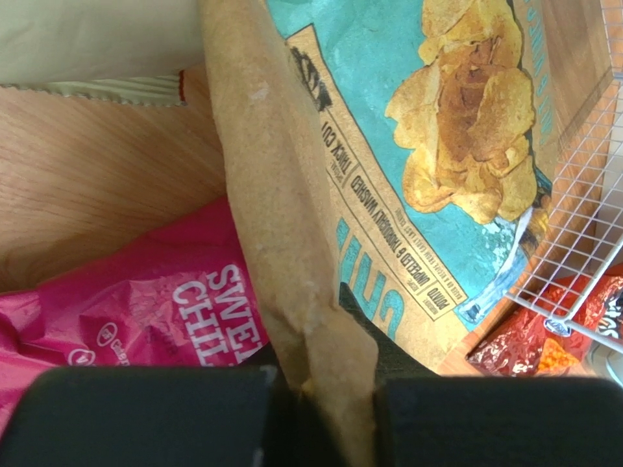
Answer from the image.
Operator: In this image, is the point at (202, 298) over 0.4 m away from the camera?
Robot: No
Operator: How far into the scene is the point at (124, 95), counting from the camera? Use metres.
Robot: 0.155 m
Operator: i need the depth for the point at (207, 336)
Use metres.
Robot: 0.162 m
